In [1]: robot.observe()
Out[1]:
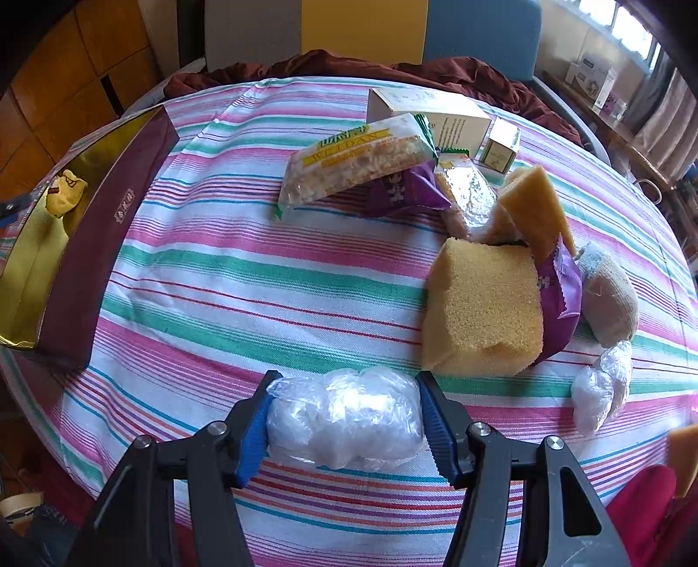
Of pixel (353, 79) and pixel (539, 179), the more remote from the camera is pixel (353, 79).
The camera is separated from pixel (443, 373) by 126 millimeters.
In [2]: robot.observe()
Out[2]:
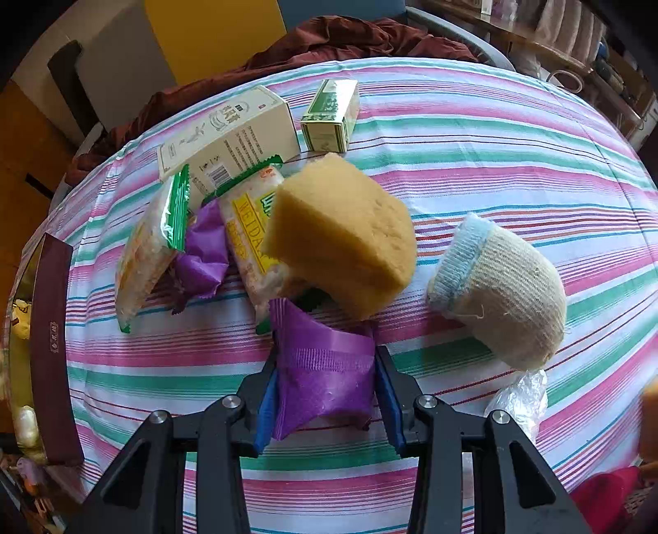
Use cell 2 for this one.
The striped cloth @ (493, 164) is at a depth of 150 millimeters.
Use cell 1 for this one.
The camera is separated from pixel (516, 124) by 255 millimeters.
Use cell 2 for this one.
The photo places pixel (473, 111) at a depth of 172 millimeters.
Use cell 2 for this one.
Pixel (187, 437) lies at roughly 64 millimeters from the camera.
